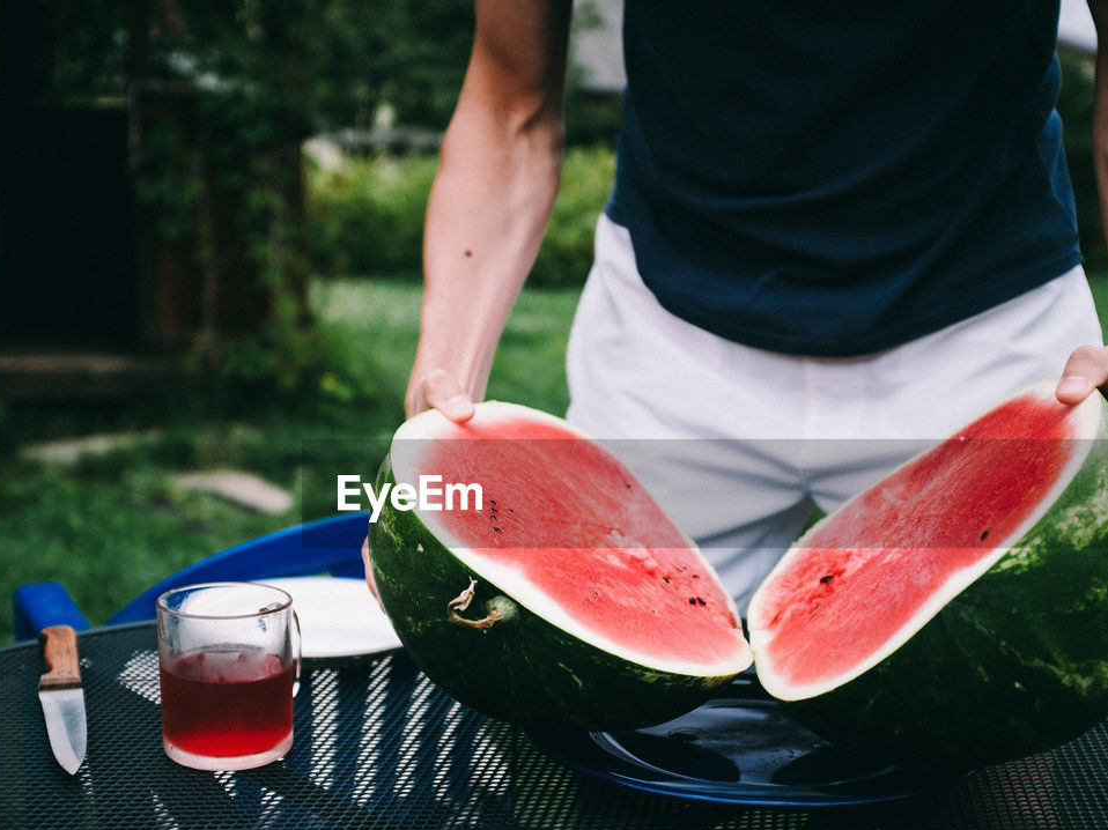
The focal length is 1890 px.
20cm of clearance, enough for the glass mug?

Yes.

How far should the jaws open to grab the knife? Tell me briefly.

Just about 2.4cm.

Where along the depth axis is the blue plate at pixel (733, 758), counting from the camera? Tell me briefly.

105.4cm from the camera.

